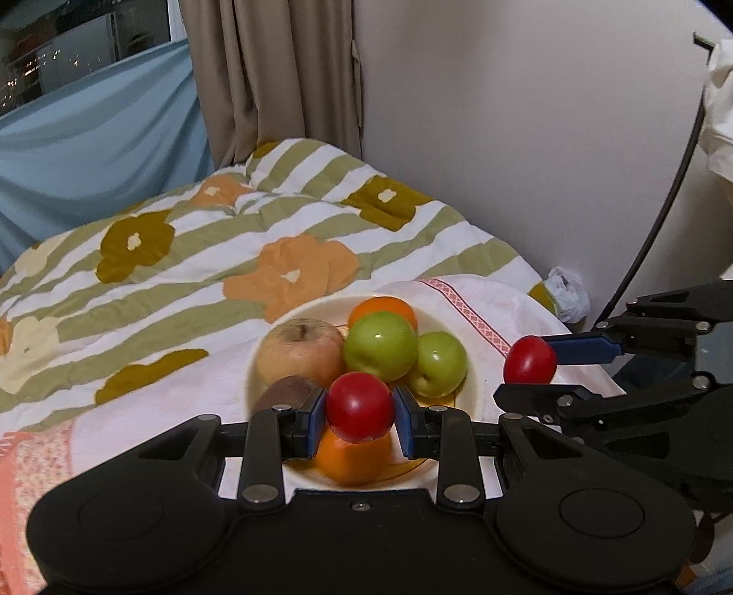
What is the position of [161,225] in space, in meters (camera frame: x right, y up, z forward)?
(-0.503, 0.237, 0.736)

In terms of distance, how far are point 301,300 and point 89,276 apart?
0.603m

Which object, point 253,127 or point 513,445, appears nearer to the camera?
point 513,445

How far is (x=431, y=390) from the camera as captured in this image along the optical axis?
260 mm

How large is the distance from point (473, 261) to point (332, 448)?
21.47 inches

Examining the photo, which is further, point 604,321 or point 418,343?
point 418,343

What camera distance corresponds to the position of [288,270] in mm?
691

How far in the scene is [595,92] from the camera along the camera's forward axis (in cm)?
49.8

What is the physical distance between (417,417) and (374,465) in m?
0.121

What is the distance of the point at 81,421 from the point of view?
26.0 cm

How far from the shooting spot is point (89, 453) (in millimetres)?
235

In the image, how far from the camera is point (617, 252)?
647 millimetres

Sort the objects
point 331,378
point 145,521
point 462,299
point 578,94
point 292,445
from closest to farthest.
point 145,521, point 292,445, point 331,378, point 462,299, point 578,94

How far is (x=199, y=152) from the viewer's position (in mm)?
1161

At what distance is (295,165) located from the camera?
96.5 centimetres

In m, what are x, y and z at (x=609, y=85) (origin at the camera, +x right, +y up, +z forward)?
(0.544, 0.509, 0.456)

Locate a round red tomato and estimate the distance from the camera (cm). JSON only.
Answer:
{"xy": [360, 405], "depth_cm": 13.5}

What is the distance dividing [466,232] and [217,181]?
2.607ft
